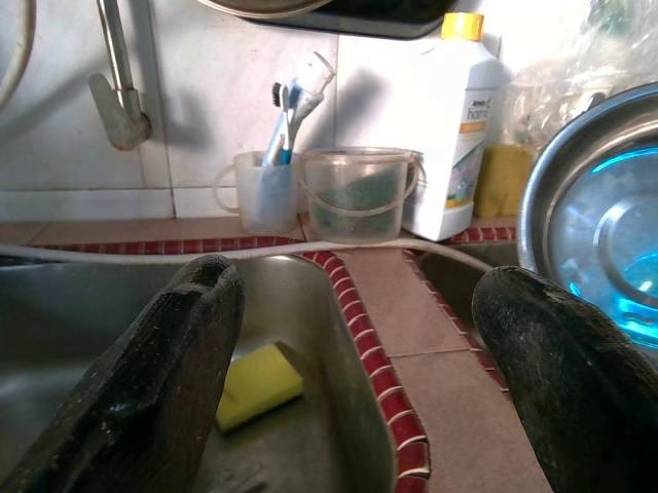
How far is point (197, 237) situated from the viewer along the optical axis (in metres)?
0.449

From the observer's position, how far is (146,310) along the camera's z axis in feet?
0.241

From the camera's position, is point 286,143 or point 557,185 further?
point 286,143

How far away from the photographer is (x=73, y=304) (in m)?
0.417

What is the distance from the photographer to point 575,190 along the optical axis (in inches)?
8.62

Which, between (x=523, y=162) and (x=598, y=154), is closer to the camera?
(x=598, y=154)

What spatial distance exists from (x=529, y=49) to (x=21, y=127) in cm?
56.4

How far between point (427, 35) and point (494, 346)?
0.445 meters

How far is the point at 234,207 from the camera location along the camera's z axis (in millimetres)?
494

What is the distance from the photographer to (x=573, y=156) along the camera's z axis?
0.214m

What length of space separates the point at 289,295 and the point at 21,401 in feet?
0.948

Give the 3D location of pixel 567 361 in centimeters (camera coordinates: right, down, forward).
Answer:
(3.9, 2.0, 6.9)

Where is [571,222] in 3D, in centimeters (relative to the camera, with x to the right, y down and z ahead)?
(12.6, -1.1, 21.6)

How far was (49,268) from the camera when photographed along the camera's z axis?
15.68 inches

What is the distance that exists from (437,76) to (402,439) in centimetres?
33.0

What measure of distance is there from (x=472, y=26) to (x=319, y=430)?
0.413 meters

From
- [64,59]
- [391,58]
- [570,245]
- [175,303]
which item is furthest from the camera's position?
[391,58]

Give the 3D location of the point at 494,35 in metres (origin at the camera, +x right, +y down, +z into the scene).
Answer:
(0.187, -0.240, 0.474)

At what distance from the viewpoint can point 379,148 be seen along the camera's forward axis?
0.490m

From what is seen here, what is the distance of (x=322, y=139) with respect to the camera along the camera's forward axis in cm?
48.8

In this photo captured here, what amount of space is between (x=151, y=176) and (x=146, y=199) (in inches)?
1.14

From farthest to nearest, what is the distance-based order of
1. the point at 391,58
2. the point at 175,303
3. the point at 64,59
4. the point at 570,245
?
the point at 391,58 → the point at 64,59 → the point at 570,245 → the point at 175,303
